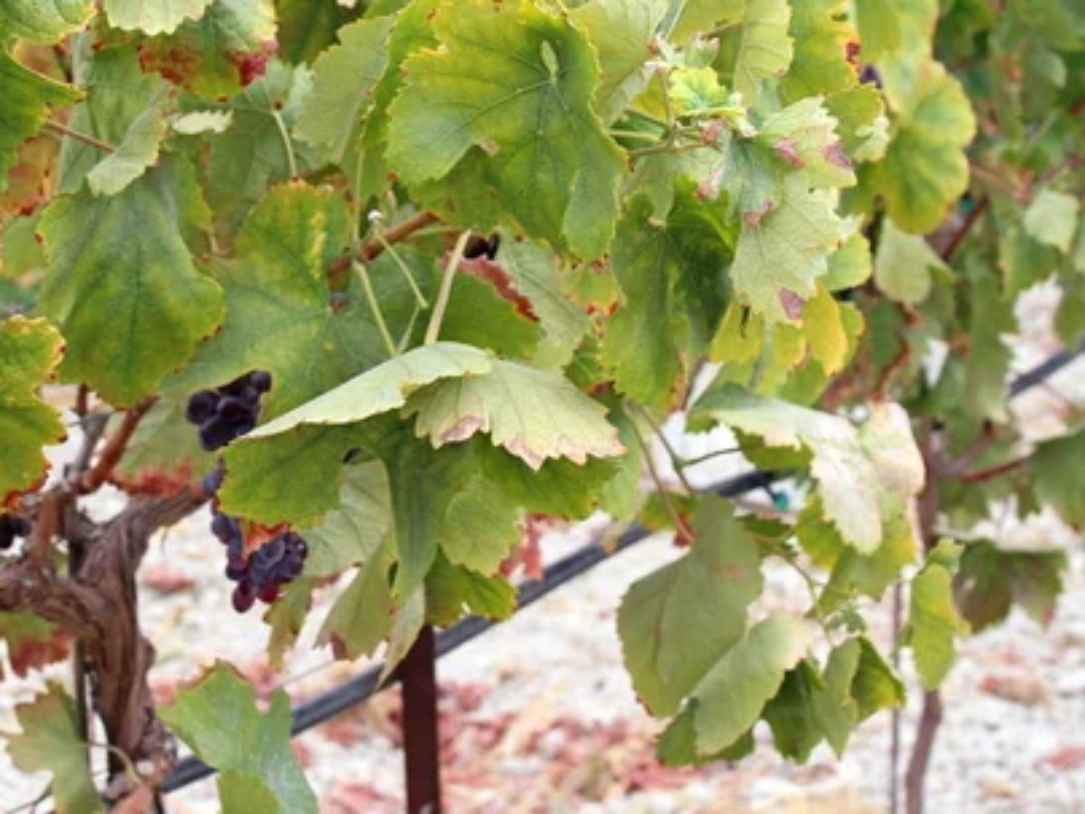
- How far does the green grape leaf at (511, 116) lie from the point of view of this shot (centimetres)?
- ~157.3 centimetres
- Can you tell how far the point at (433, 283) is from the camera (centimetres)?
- ~174.2 centimetres
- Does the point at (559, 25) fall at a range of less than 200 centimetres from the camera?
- yes
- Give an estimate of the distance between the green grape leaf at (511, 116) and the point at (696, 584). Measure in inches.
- ~21.2 inches
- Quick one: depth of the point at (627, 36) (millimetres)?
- ~1527 millimetres
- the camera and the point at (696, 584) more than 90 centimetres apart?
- yes
